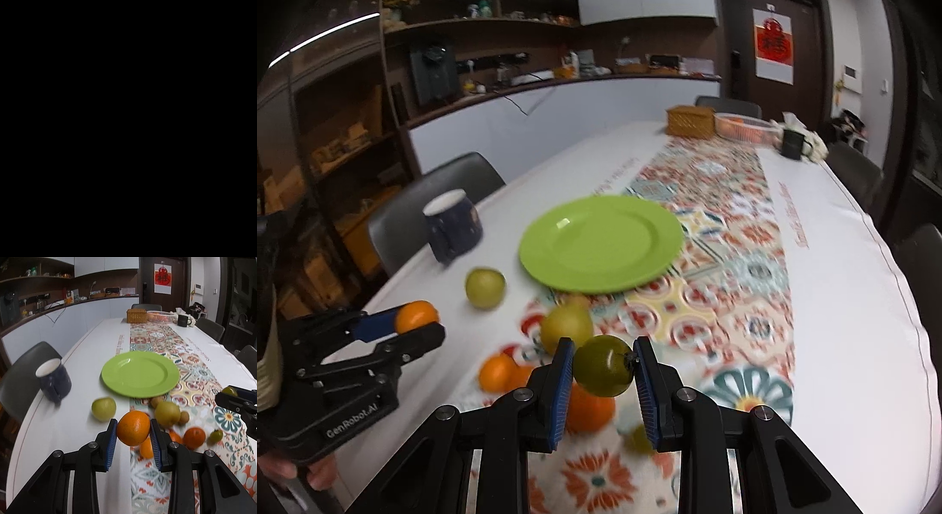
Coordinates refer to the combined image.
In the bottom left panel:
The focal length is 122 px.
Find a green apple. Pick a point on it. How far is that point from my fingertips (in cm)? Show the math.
Where the fingertips would meet: at (132, 423), depth: about 13.1 cm
Green apple: at (103, 408), depth: about 21.4 cm
Ahead = object depth - fingertip depth = 21.4 - 13.1 = 8.3 cm
Right of the fingertips: about -5.3 cm
Down from the fingertips: about -0.3 cm
Total distance = sqrt(ahead^2 + right^2 + down^2) = sqrt(8.3^2 + (-5.3)^2 + (-0.3)^2) = 9.9 cm
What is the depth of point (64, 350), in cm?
117.3
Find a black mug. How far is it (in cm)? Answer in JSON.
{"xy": [183, 320], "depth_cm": 78.4}
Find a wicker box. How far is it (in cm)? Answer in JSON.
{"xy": [137, 315], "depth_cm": 79.5}
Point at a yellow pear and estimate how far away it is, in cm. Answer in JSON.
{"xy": [167, 414], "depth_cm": 20.4}
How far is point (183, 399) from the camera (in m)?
0.279
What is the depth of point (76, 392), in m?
0.302
